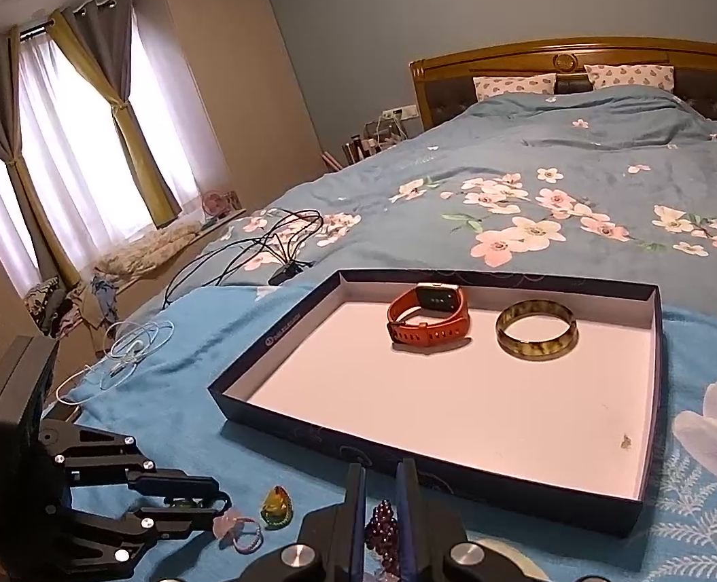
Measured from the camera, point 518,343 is 0.3 m away.
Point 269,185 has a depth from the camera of 2.8 m.
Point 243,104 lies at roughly 2.5 m from the camera.
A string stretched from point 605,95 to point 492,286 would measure 1.7 m.
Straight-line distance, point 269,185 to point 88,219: 1.2 m.
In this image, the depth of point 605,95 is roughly 1.5 m.
